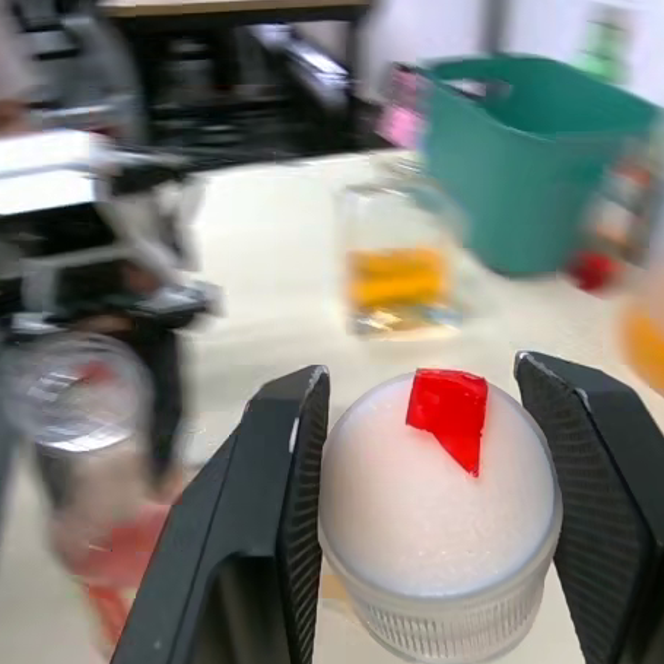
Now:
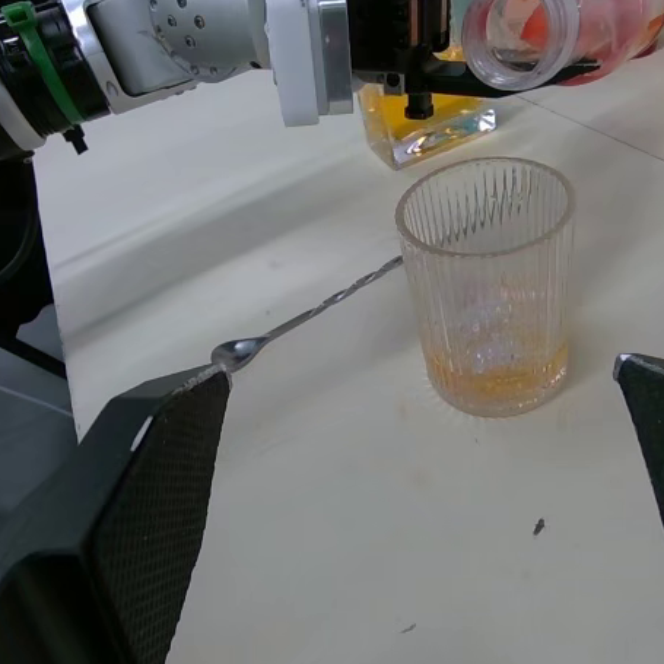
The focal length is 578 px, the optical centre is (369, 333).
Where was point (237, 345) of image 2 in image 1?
hidden
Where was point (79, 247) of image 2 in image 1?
hidden
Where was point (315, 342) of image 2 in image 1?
hidden
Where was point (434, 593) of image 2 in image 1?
out of view
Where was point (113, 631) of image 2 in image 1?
on the gripper
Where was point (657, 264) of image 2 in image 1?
hidden
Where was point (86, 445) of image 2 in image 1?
on the gripper
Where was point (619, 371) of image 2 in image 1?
on the gripper
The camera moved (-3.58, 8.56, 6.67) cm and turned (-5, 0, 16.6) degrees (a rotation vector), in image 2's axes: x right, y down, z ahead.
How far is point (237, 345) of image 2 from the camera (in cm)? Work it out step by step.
In image 1: hidden, so can't triangulate
Depth by eye ≈ 32.7 cm
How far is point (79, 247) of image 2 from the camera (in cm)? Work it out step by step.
In image 1: hidden, so can't triangulate
Depth by eye ≈ 44.5 cm
